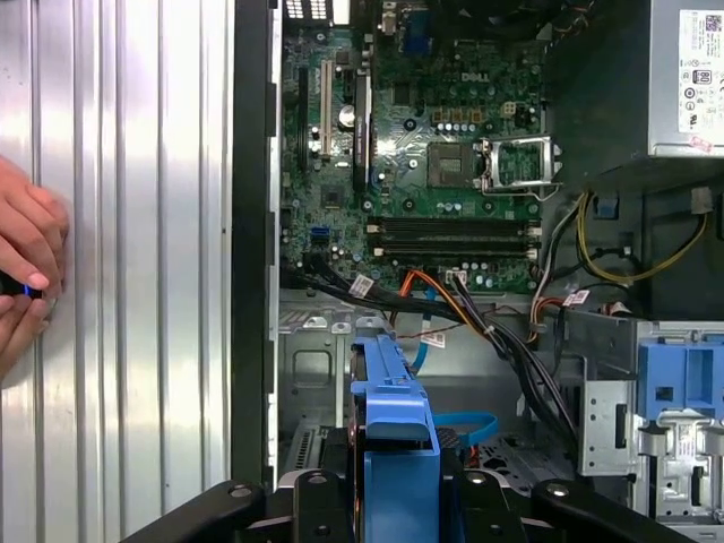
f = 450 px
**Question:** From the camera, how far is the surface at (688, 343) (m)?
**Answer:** Around 0.278 m

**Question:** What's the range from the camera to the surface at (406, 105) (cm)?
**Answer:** Around 41.9 cm

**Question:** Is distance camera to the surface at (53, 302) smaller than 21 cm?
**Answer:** No

